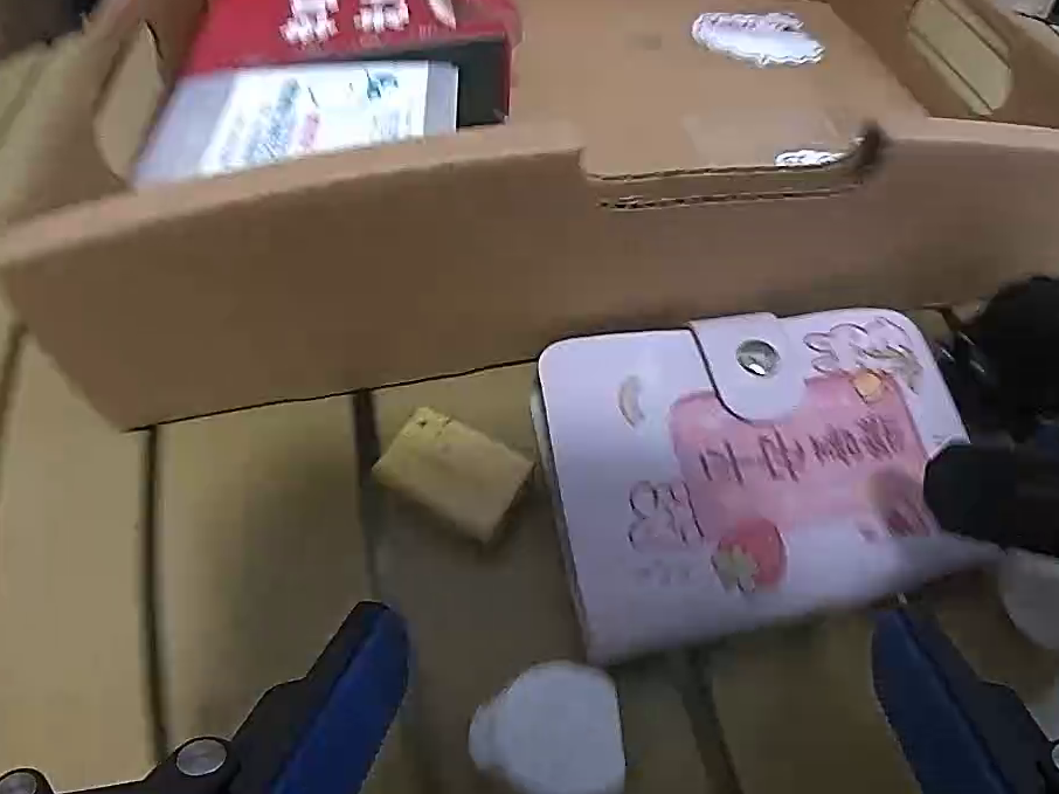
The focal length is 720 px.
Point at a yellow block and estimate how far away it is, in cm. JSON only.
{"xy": [457, 473], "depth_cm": 15.5}
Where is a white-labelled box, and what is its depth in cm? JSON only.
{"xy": [305, 116], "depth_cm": 15.1}
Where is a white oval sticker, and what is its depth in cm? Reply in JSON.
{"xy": [755, 40], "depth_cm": 27.8}
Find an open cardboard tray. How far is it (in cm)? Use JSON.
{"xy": [527, 285], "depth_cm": 15.2}
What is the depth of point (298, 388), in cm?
15.8
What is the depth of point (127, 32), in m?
0.15
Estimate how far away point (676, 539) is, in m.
0.14
